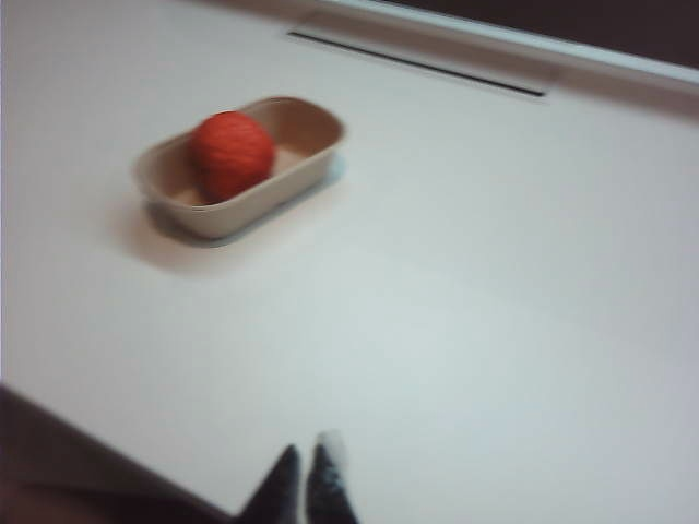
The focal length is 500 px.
Operator: Find the lunchbox and give the pixel. Answer in JSON.
Robot: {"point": [243, 212]}
Operator: Where in the image do you see the orange, and how far from the camera (in centimeters)? Answer in JSON.
Robot: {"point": [230, 155], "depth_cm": 41.2}
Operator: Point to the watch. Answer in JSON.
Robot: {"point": null}
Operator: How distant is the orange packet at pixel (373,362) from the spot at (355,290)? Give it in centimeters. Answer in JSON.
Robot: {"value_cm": null}
